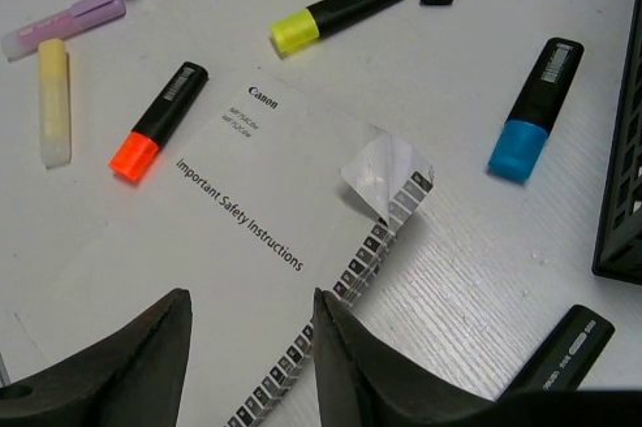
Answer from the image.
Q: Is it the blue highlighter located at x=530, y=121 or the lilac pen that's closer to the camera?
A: Closer: the blue highlighter
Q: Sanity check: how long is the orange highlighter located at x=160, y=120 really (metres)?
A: Looks like 0.105 meters.
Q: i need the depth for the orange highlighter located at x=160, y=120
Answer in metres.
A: Depth: 0.384 meters.
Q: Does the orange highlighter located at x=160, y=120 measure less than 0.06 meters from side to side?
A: Yes
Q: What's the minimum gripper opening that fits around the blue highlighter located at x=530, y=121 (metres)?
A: Probably around 0.026 meters.
